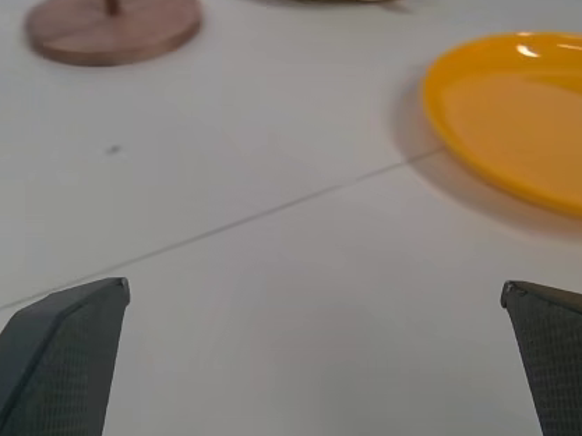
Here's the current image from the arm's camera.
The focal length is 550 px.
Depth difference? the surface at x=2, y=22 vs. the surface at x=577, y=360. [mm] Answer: 395 millimeters
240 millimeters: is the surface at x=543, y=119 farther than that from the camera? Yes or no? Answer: yes
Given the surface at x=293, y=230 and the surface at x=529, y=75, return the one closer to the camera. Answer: the surface at x=293, y=230
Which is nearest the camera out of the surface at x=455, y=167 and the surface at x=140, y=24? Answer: the surface at x=455, y=167
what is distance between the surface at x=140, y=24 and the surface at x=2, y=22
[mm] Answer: 133 millimeters
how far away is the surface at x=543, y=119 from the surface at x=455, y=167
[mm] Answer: 78 millimeters
